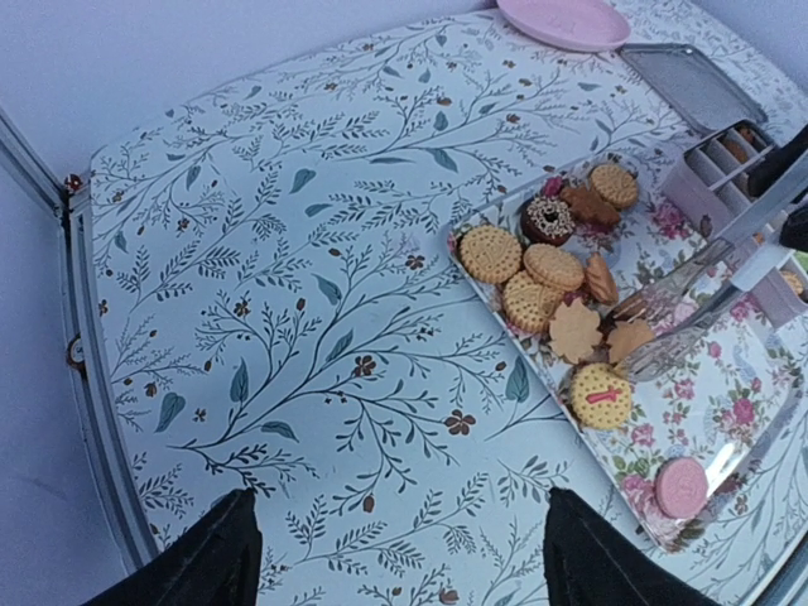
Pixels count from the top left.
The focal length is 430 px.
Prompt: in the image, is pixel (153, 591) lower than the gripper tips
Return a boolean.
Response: True

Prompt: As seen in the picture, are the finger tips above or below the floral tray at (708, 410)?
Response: Below

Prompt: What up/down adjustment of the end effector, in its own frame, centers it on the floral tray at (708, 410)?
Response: Down: 10.5 cm

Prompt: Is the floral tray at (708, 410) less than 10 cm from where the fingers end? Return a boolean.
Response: False

